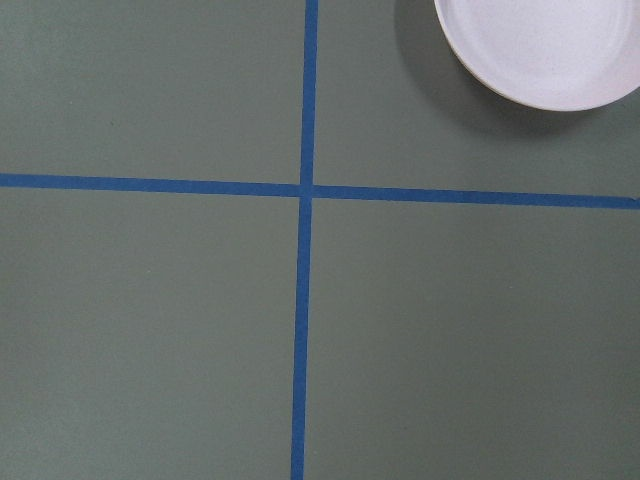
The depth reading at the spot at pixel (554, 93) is 14.3 inches.
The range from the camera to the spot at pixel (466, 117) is 14.6 inches.
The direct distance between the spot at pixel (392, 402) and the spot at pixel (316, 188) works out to 7.0 inches.
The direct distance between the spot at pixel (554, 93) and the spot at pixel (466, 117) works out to 2.7 inches.
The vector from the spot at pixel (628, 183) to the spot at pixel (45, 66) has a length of 18.5 inches.
